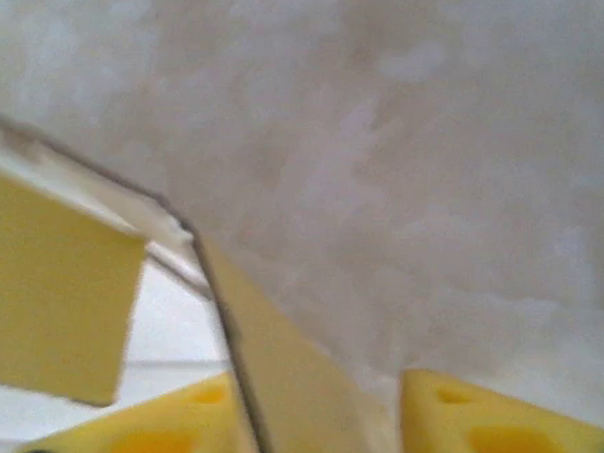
what depth is the point at (422,338) at
[centimeters] Answer in a sentence.
=> The camera sees the point at (422,338) at a depth of 17.4 centimetres.
What's the camera's distance to the point at (595,154)? [centimeters] Answer in a sentence.
=> From the lens, the point at (595,154) is about 16.9 centimetres away.
distance from camera to the point at (399,312)? [centimeters] Answer in a sentence.
=> The point at (399,312) is at a depth of 17.8 centimetres.
Please compute the straight-line distance between the point at (399,312) and the point at (595,154). [centimeters] Answer in a sentence.
=> The distance from the point at (399,312) to the point at (595,154) is 8.3 centimetres.
Which is nearer to us in this shot, the point at (483,340) or the point at (259,250)? Answer in a sentence.
=> Weighing the point at (483,340) against the point at (259,250) for camera distance, the nearer is the point at (483,340).
How far into the scene is the point at (374,338), counting from the camera? [centimeters] Answer in a sentence.
=> The point at (374,338) lies at roughly 17.9 centimetres from the camera.
